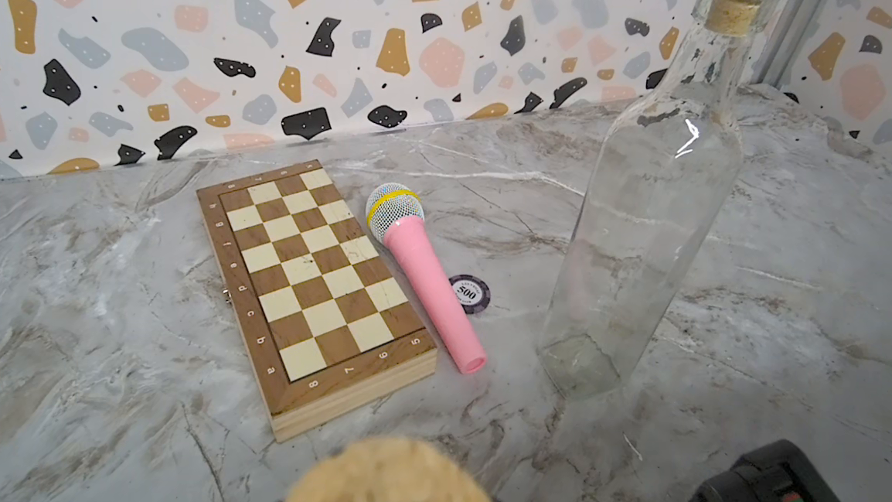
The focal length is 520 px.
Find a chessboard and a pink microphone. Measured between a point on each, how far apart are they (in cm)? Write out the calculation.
Chessboard: pixel (340, 343), depth ≈ 36.3 cm
Pink microphone: pixel (396, 218), depth ≈ 44.1 cm
Difference in the image plane ≈ 9.3 cm
Depth difference = 44.1 - 36.3 = 7.8 cm
Straight-line distance = sqrt(difference in the image plane^2 + depth difference^2) = sqrt(9.3^2 + 7.8^2) = 12.1 cm
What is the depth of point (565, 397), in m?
0.38
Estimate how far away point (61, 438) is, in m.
0.34
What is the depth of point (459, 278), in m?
0.45
